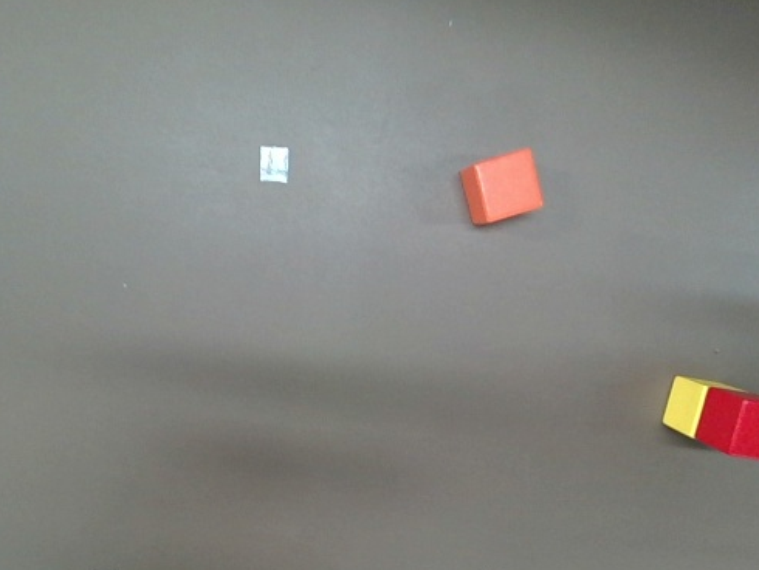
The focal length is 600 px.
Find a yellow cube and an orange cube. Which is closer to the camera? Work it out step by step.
Yellow cube: at (683, 405), depth ≈ 55.7 cm
Orange cube: at (504, 186), depth ≈ 49.6 cm
Depths: 49.6 < 55.7
Closer to the camera: orange cube
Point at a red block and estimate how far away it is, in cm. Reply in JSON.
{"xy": [747, 426], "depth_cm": 48.5}
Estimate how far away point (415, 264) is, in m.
0.549
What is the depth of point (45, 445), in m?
0.570
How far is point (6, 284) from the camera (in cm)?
53.9
